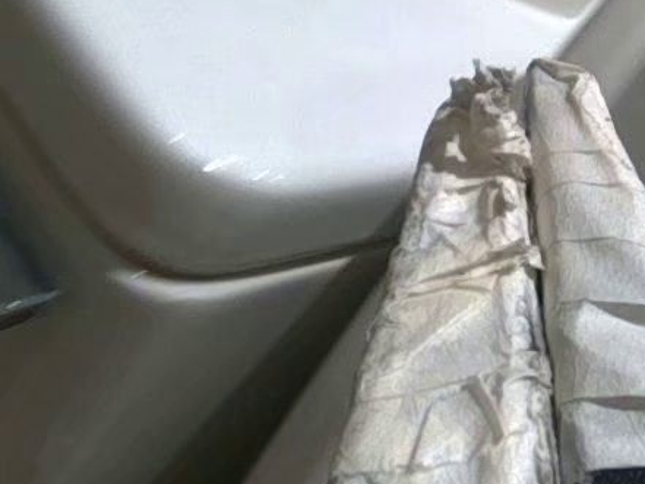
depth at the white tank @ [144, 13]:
0.22 m.
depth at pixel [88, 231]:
0.21 m.
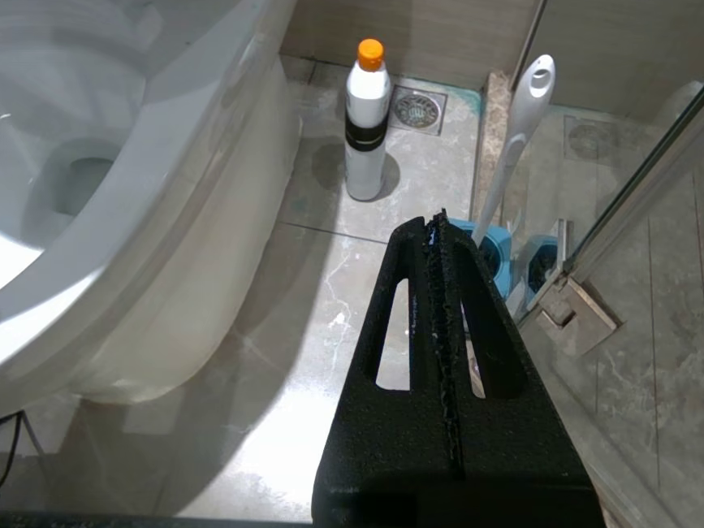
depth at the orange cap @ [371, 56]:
0.61 m.
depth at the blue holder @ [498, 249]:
0.58 m.
